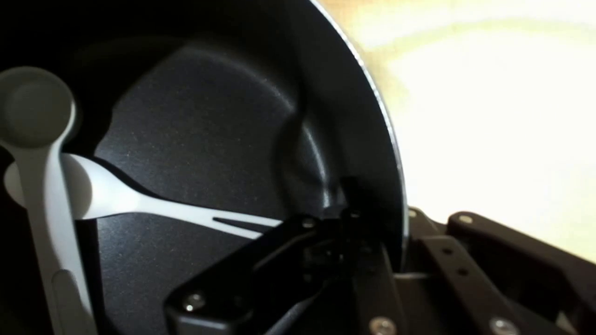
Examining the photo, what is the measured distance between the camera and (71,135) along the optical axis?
0.568ft

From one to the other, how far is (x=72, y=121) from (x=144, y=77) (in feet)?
0.136

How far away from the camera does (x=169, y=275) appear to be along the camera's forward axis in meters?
0.184

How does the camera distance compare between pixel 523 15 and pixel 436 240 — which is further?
pixel 523 15

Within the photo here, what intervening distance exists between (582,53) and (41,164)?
12.90 inches

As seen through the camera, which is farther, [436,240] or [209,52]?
[209,52]

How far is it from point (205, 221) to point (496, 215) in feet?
0.567

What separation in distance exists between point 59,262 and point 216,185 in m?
0.086

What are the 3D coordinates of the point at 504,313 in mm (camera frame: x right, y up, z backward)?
(44, -31, -73)

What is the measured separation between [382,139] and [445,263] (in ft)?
0.169

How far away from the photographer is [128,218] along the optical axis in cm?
18.2

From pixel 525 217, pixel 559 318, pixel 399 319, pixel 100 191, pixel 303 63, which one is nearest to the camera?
pixel 399 319

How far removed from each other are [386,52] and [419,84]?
0.028m

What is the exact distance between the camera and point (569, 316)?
91 mm

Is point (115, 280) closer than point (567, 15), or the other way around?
point (115, 280)

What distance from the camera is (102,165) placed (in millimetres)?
181

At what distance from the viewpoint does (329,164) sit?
183 mm

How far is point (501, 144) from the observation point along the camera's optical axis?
0.699ft

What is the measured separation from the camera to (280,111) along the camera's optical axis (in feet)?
0.623

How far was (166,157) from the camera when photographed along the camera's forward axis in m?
0.185

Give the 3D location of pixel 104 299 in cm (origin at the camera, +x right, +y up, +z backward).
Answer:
(-10.4, -6.9, -18.1)

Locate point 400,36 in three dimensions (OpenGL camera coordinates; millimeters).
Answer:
(62, 82, -212)

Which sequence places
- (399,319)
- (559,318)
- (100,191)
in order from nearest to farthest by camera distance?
(399,319), (559,318), (100,191)
